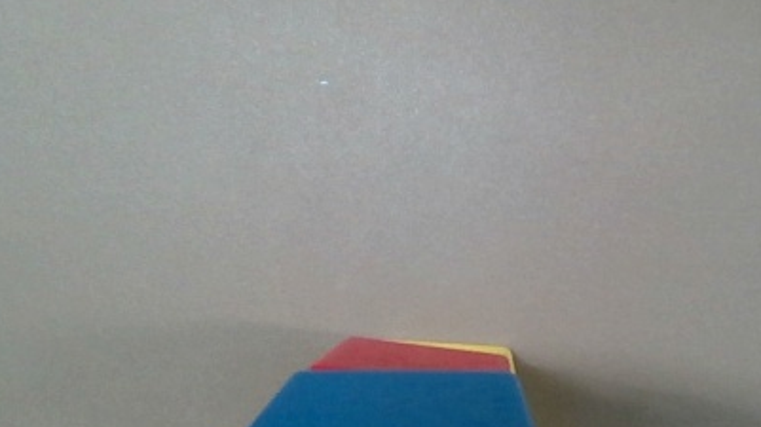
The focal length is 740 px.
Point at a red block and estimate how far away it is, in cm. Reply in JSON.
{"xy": [359, 353], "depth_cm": 24.0}
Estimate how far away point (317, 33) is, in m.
0.269
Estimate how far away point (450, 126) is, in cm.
26.6
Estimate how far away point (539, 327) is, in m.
0.263
